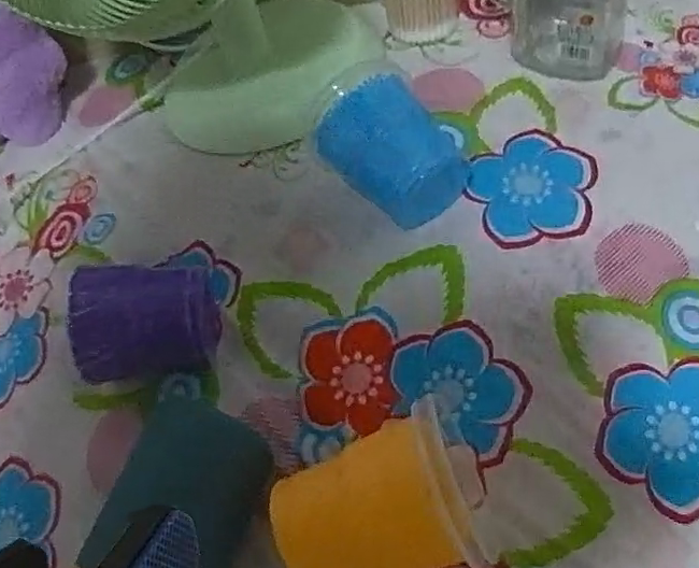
distance between the orange cup @ [369, 507] and pixel [151, 168]: 32.9 cm
real distance pixel [660, 202] to pixel [376, 343]: 18.9 cm
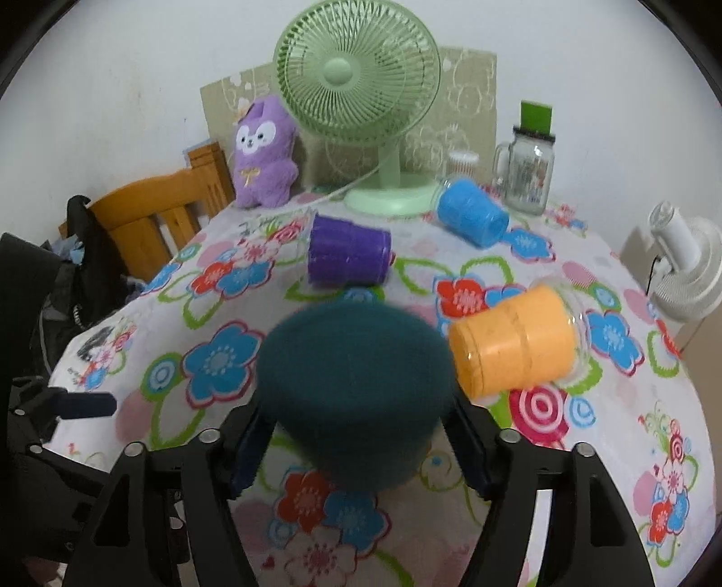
distance between pixel [316, 318] and the teal cup @ [354, 389]: 3.3 cm
real distance pixel [284, 348] to pixel [325, 274]: 16.3 cm
